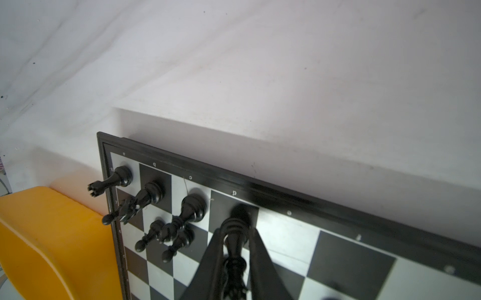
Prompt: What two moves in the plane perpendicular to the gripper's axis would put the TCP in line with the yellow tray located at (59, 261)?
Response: Left by 0.170m, down by 0.086m

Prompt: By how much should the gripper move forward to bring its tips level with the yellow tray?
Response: 0.038m

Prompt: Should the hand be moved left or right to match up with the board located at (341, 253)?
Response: Right

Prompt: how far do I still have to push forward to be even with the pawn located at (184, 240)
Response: 0.025m

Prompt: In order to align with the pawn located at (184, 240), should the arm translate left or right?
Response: Left

